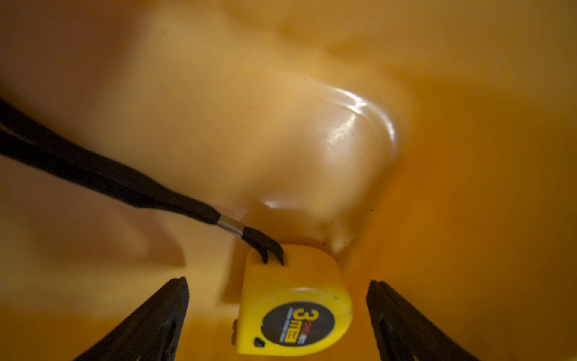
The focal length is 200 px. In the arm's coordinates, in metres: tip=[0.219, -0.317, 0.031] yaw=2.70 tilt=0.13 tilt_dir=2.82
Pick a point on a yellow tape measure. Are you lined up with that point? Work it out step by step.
Yellow tape measure: at (295, 313)
Going straight down, the gripper lands at: (281, 291)
Gap right in the image ≈ 0.006 m
Gap up in the image ≈ -0.005 m
Image right, in the arm's axes = (cos(yaw), sin(yaw)) = (cos(2.70), sin(2.70)) = (-0.904, 0.427)
Image up, in the arm's axes = (-sin(yaw), cos(yaw)) = (-0.427, -0.904)
Move = gap right × image right + gap up × image up = 0.006 × (-0.904, 0.427) + (-0.005) × (-0.427, -0.904) = (-0.003, 0.007) m
New position = tip + move = (0.219, -0.317) + (-0.003, 0.007) = (0.216, -0.310) m
Distance to move = √((-0.003)² + 0.007²) = 0.008 m
Lined up (within 0.02 m)? 0.008 < 0.02, so yes
